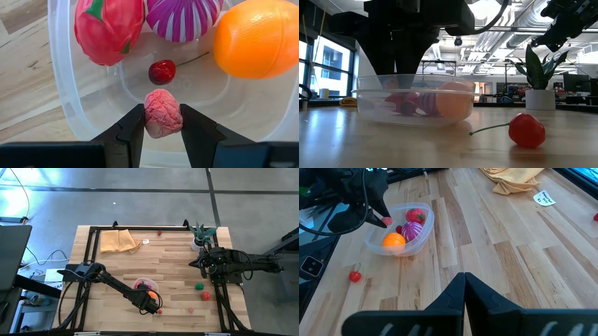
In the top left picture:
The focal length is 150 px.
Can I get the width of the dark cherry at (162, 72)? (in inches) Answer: 0.8 inches
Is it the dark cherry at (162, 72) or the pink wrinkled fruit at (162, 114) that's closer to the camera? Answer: the pink wrinkled fruit
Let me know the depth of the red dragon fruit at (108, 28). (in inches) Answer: 3.7 inches
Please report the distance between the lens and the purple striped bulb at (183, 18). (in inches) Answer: 3.5 inches
